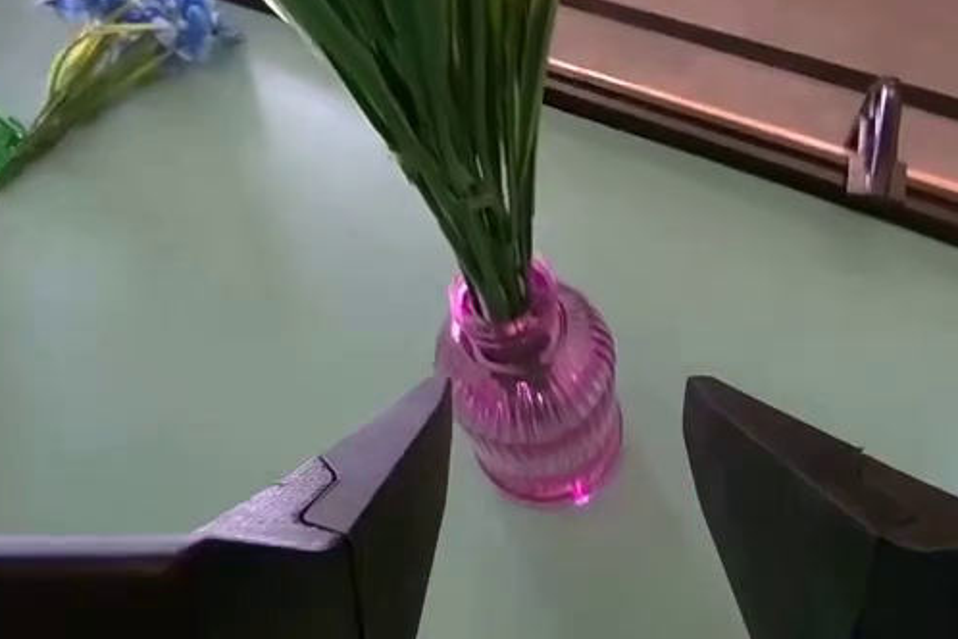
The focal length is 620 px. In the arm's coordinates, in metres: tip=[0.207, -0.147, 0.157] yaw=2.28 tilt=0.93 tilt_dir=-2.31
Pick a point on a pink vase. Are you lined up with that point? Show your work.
Pink vase: pixel (529, 366)
Going straight down, the gripper lands at: (618, 562)
Error right in the image ≈ -0.018 m
Error up in the image ≈ 0.037 m
Image right, in the arm's axes = (cos(yaw), sin(yaw)) = (cos(2.28), sin(2.28)) = (-0.651, 0.759)
Image up, in the arm's axes = (-sin(yaw), cos(yaw)) = (-0.759, -0.651)
Move = error right · image right + error up · image up = -0.018 · (-0.651, 0.759) + 0.037 · (-0.759, -0.651) = (-0.016, -0.038) m
Goal = tip + move = (0.207, -0.147) + (-0.016, -0.038) = (0.191, -0.185) m
Distance to move = √((-0.016)² + (-0.038)²) = 0.041 m
Lined up (within 0.02 m)? 0.041 ≥ 0.02, so no
